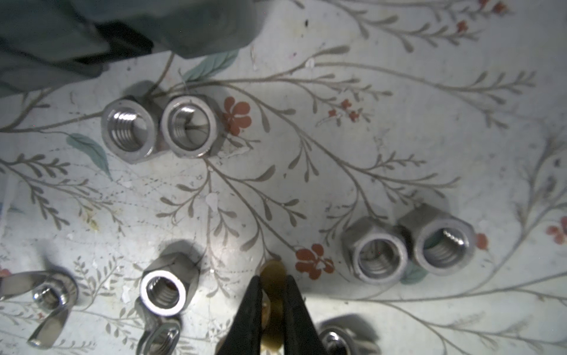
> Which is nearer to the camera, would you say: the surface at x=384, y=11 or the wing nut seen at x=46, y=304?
The surface at x=384, y=11, it seems.
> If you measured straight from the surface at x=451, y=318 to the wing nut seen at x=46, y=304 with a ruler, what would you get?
8.4 inches
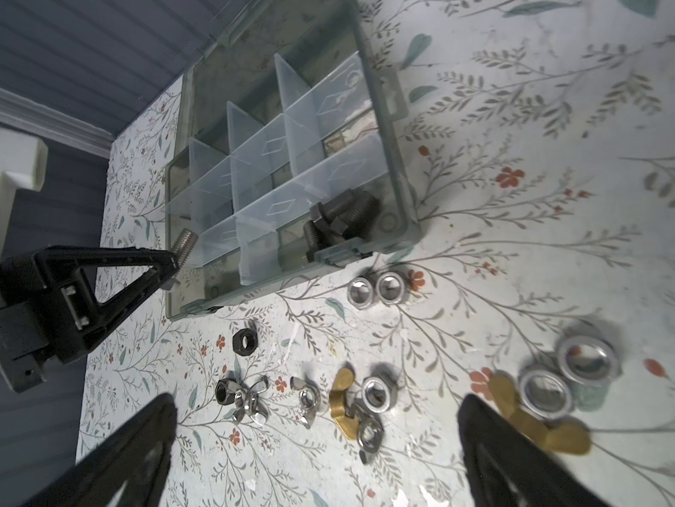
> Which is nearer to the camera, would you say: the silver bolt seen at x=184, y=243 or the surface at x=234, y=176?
The silver bolt seen at x=184, y=243, it seems.
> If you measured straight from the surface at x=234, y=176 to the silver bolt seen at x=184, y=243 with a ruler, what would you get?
3.1 inches
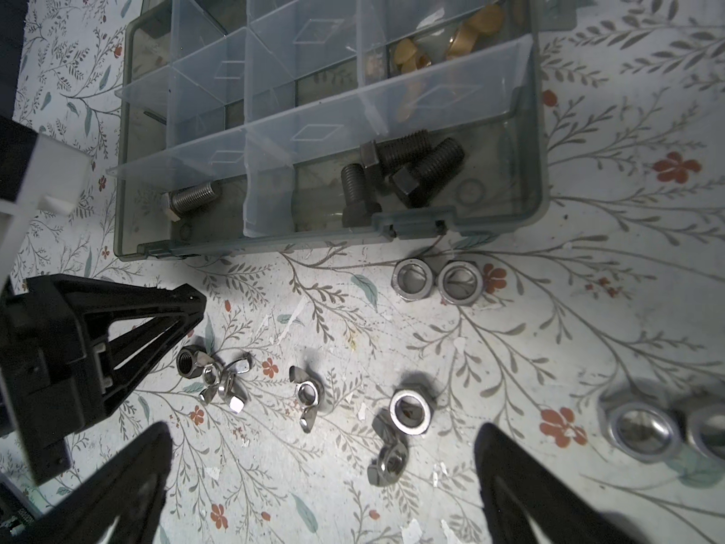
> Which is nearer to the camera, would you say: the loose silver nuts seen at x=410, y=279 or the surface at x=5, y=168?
The surface at x=5, y=168, it seems.
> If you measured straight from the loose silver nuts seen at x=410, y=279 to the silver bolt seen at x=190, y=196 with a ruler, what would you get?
7.7 inches
